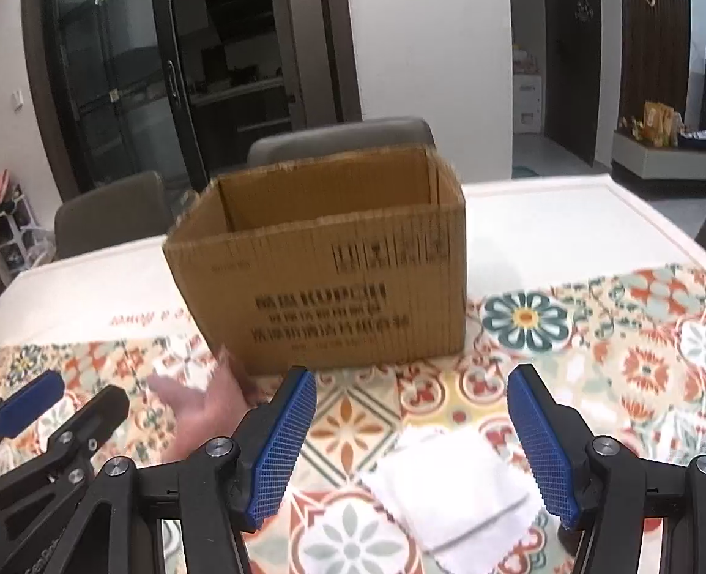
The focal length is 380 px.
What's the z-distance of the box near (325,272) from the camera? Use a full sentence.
The depth of the box near (325,272) is 27.2 cm.
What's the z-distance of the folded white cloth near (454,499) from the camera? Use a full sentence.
The depth of the folded white cloth near (454,499) is 21.7 cm.
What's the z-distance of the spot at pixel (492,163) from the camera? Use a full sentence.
The depth of the spot at pixel (492,163) is 140.0 cm.
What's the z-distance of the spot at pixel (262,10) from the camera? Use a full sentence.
The depth of the spot at pixel (262,10) is 266.3 cm.
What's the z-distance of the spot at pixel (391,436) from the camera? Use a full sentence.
The depth of the spot at pixel (391,436) is 27.9 cm.
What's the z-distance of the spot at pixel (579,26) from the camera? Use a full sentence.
The depth of the spot at pixel (579,26) is 202.3 cm.
